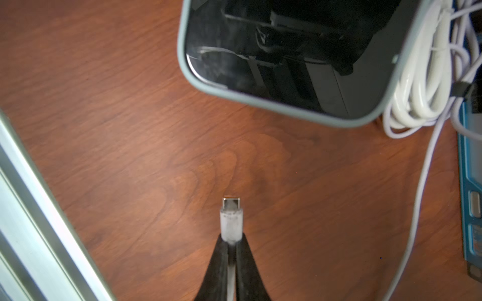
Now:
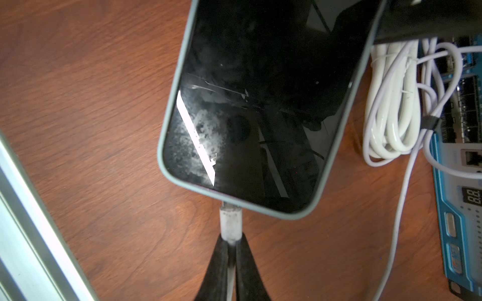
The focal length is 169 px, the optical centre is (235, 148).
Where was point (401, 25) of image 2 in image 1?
moved
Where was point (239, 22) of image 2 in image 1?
moved
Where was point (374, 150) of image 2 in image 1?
[396, 117]
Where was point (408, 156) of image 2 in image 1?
[432, 127]
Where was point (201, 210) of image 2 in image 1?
[203, 181]
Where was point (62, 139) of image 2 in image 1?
[54, 101]
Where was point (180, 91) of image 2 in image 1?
moved
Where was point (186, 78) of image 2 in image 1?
moved
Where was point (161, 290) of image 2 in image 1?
[163, 263]
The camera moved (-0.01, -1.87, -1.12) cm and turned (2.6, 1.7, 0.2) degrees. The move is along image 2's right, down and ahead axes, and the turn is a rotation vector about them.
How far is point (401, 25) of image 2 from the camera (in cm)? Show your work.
Same point in image 1: it moved, so can't triangulate
Depth ≈ 6.1 cm
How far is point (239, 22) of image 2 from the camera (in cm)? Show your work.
Same point in image 1: it moved, so can't triangulate
Depth ≈ 7.1 cm
